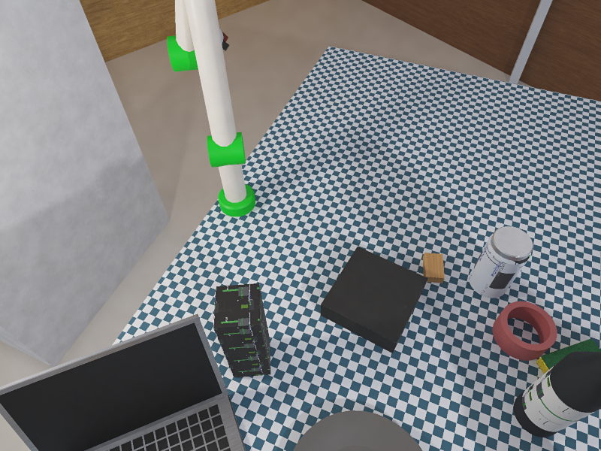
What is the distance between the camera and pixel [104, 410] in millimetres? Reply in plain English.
Pixel [104, 410] sits about 698 mm away.
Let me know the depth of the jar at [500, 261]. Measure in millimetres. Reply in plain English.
I'd say 802 mm.
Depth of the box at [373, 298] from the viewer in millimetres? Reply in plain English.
The camera is 850 mm from the box at [373, 298].
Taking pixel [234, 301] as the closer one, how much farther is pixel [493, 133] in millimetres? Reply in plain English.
Around 550 mm, I think.
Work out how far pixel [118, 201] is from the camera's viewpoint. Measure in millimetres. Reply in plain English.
1791 mm from the camera.
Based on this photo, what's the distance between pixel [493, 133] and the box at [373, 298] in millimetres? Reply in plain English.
They're about 674 mm apart.
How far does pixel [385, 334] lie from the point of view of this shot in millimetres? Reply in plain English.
I'd estimate 804 mm.
